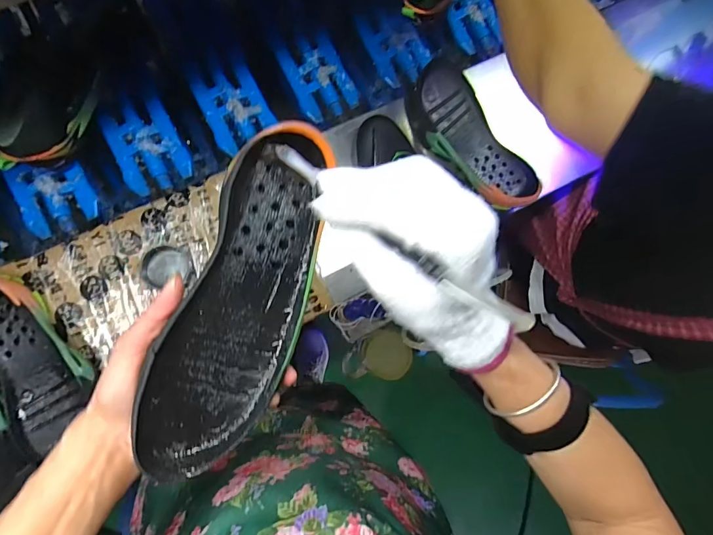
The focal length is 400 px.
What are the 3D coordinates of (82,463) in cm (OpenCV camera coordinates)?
(-18.4, 13.1, 26.6)

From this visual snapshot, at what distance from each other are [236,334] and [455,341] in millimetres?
160

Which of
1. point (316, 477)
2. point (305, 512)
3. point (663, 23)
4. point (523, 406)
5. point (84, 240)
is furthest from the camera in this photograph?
point (663, 23)

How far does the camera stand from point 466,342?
254 mm

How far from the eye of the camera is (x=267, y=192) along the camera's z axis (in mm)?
301

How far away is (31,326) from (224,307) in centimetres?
36.6

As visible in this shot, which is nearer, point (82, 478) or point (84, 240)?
point (82, 478)

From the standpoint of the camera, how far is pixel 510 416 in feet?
0.953

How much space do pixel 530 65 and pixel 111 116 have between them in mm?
551

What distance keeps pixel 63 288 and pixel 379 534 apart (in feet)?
1.598

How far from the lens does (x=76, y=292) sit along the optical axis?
52.2cm

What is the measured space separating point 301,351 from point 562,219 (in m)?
0.786

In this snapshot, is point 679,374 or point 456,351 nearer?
point 456,351

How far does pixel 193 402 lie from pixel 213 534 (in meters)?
0.120

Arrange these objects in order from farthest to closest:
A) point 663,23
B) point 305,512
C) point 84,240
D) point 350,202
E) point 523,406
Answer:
1. point 663,23
2. point 84,240
3. point 305,512
4. point 523,406
5. point 350,202

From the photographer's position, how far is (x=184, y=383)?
28.1 centimetres

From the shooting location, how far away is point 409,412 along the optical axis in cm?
121.7

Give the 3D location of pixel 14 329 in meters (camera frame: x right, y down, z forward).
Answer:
(-0.417, 0.076, 0.485)

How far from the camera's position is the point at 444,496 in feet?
3.746

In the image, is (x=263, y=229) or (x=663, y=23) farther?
(x=663, y=23)

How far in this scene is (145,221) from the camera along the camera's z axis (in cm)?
53.6

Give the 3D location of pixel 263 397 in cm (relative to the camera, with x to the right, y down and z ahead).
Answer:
(-6.9, 9.7, 29.7)

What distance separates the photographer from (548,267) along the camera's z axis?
719 millimetres
